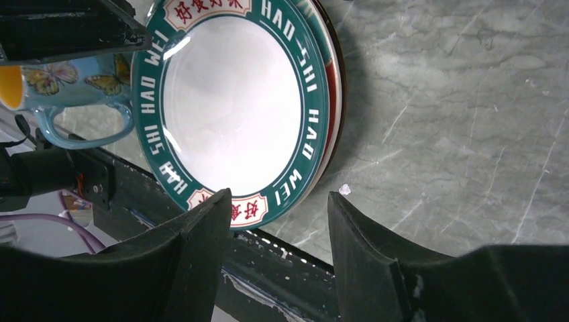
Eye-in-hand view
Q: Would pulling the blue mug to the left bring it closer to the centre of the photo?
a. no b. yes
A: a
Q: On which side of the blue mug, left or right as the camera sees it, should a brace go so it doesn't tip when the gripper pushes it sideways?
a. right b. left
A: b
